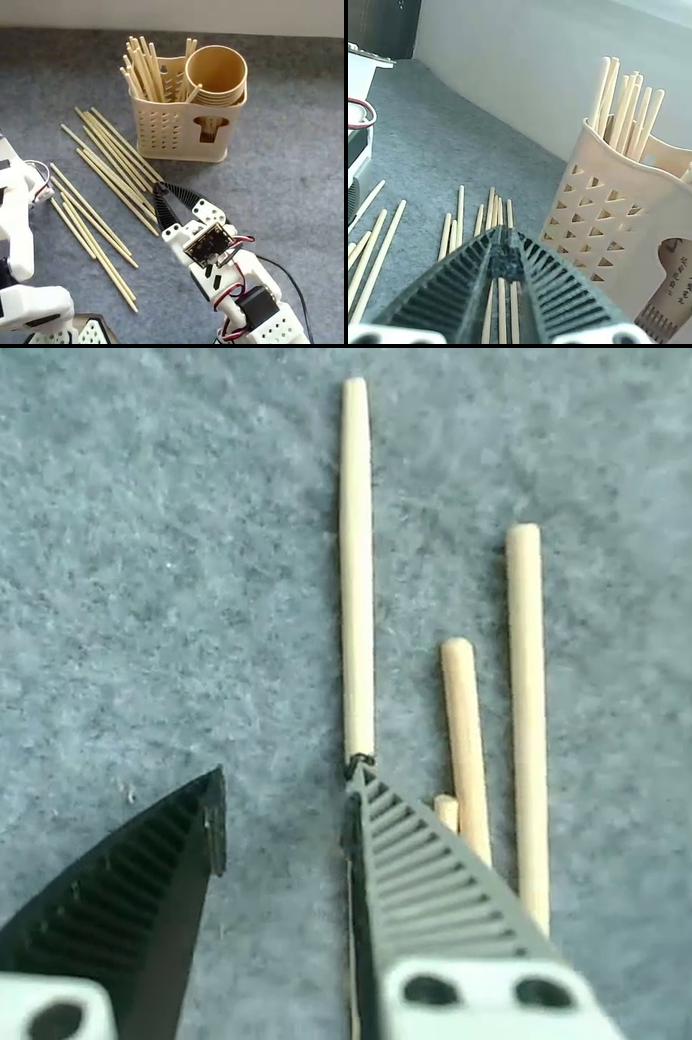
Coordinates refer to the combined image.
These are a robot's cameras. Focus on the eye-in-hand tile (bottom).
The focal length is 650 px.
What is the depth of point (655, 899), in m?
0.14
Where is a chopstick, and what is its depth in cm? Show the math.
Pixel: (355, 564)
Edges: (353, 378), (359, 753)
Apparent size = sqrt((359 - 353)**2 + (753 - 378)**2) = 375 px
Real size ~ 6.6 cm
Depth = focal length * real size / apparent size = 650 * 6.6 / 375 = 11.4 cm
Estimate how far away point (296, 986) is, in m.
0.14
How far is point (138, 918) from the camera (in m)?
0.09
